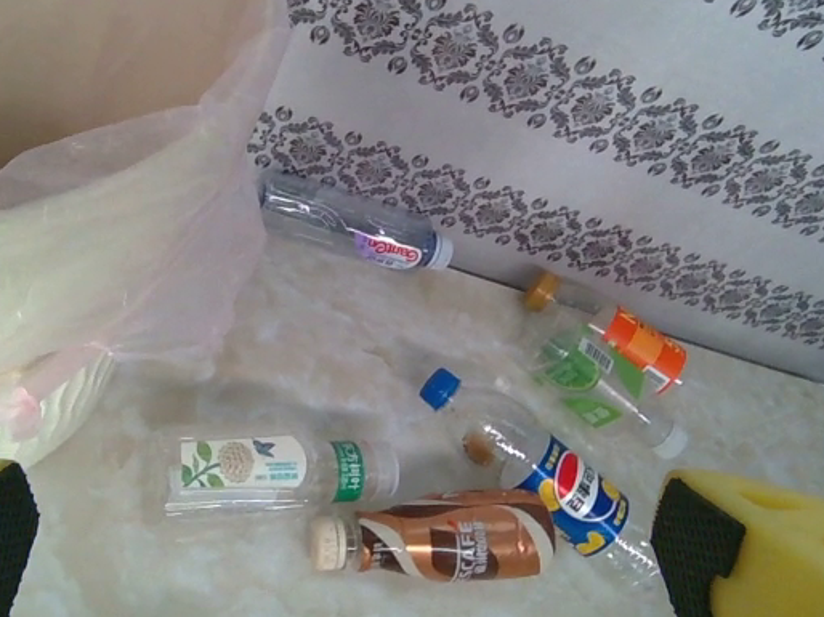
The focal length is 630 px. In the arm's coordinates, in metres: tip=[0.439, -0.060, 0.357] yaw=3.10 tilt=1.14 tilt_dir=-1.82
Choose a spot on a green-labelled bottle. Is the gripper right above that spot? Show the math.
Green-labelled bottle: pixel (268, 467)
Spot straight below the gripper: below the picture
Gap right in the picture ≈ 0.077 m
Gap up in the picture ≈ 0.102 m
Picture right, in the arm's axes = (cos(yaw), sin(yaw)) = (cos(3.10), sin(3.10)) = (-0.999, 0.042)
Picture up, in the arm's axes = (-sin(yaw), cos(yaw)) = (-0.042, -0.999)
Move = gap right · picture right + gap up · picture up = 0.077 · (-0.999, 0.042) + 0.102 · (-0.042, -0.999) = (-0.081, -0.099) m
New position = tip + move = (0.439, -0.060) + (-0.081, -0.099) = (0.358, -0.159) m
Length of the move = √((-0.081)² + (-0.099)²) = 0.128 m
Lined up (within 0.02 m)? 0.128 ≥ 0.02, so no
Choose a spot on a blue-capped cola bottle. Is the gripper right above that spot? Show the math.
Blue-capped cola bottle: pixel (557, 478)
Spot straight below the gripper: below the picture
Gap right in the picture ≈ 0.296 m
Gap up in the picture ≈ 0.123 m
Picture right, in the arm's axes = (cos(yaw), sin(yaw)) = (cos(3.10), sin(3.10)) = (-0.999, 0.042)
Picture up, in the arm's axes = (-sin(yaw), cos(yaw)) = (-0.042, -0.999)
Move = gap right · picture right + gap up · picture up = 0.296 · (-0.999, 0.042) + 0.123 · (-0.042, -0.999) = (-0.301, -0.110) m
New position = tip + move = (0.439, -0.060) + (-0.301, -0.110) = (0.138, -0.170) m
Length of the move = √((-0.301)² + (-0.110)²) = 0.320 m
Lined up (within 0.02 m)? 0.320 ≥ 0.02, so no
